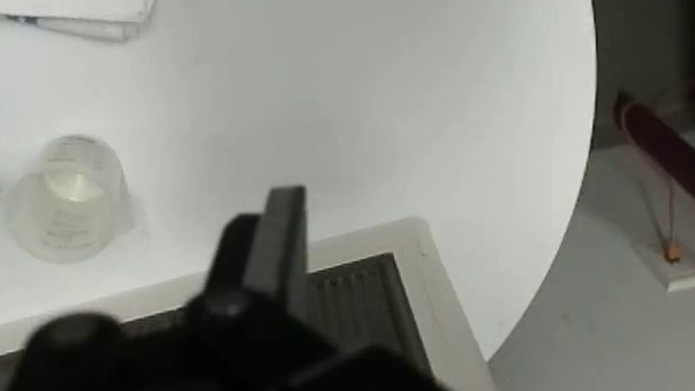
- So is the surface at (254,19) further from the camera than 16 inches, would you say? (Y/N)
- Y
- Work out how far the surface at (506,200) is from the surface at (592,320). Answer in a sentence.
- I get 16.0 inches.
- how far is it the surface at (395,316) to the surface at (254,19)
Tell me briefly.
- Best guess: 10.4 inches.
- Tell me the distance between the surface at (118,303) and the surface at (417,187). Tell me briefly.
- 11.4 inches
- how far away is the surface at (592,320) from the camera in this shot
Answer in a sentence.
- It's 43.7 inches away.
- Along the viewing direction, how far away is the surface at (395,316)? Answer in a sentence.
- It's roughly 26.5 inches from the lens.
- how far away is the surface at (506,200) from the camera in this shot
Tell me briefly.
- Maybe 30.7 inches.
